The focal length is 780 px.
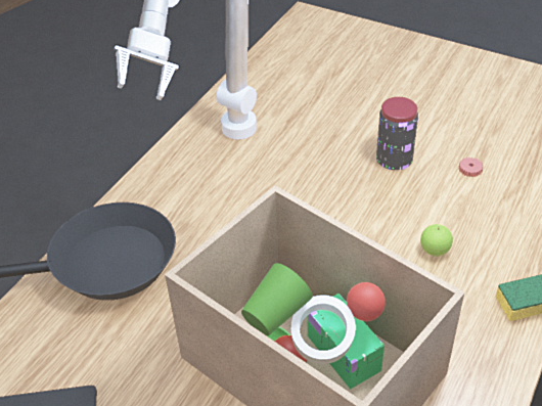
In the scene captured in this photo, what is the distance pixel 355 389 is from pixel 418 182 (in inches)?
21.27

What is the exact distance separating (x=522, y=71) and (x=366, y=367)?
3.355 feet

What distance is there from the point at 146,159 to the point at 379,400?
0.887 m

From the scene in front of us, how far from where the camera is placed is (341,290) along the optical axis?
1382 millimetres

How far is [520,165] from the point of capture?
1.702 meters

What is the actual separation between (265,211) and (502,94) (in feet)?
2.748

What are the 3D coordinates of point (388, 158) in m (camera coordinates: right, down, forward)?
(0.252, -0.097, 1.677)

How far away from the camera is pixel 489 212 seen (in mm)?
1600

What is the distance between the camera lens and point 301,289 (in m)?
1.191

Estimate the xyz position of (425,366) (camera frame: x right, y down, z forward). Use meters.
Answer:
(0.237, 0.251, 1.186)

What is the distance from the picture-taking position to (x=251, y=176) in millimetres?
1704

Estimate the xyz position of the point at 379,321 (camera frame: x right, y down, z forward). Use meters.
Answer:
(0.189, 0.207, 1.353)

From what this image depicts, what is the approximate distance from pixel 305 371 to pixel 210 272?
28.7 cm

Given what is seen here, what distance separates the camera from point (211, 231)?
5.212 ft

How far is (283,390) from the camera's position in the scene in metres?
1.165

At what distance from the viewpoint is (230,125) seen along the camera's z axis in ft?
5.833

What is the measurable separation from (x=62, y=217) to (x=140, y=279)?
4.492 feet

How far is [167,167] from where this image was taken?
173.5cm
